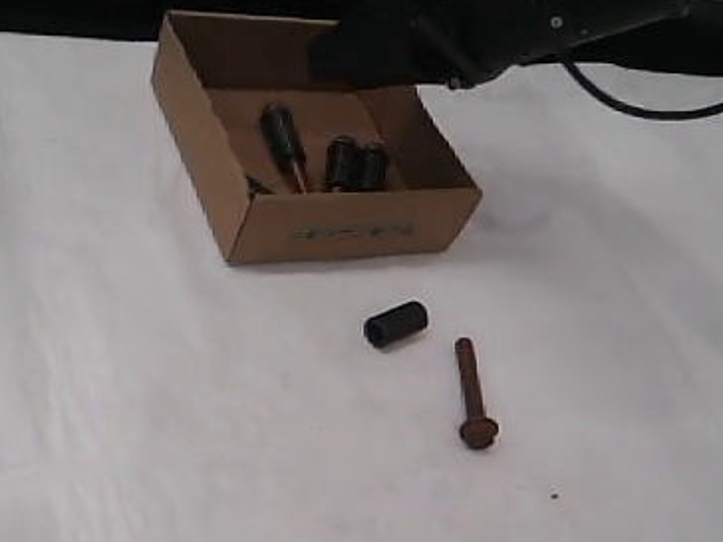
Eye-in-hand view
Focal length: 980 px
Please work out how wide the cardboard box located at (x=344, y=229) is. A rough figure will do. I'd estimate 16 centimetres.
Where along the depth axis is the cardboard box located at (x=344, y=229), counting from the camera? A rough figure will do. Looks like 56 centimetres.
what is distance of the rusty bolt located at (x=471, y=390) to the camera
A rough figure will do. Estimated at 55 centimetres.
